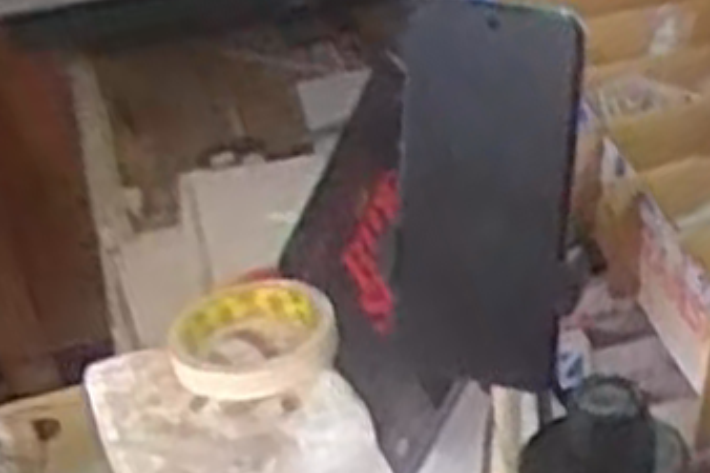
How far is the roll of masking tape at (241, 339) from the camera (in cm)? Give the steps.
Opposite edges: (166, 339), (337, 339)
Real size ≈ 10.0 cm
Apparent size = 337 - 166 = 171 px
Focal length ≈ 1610 px
Distance from the camera = focal length * real size / apparent size = 1610 * 10.0 / 171 = 94.2 cm
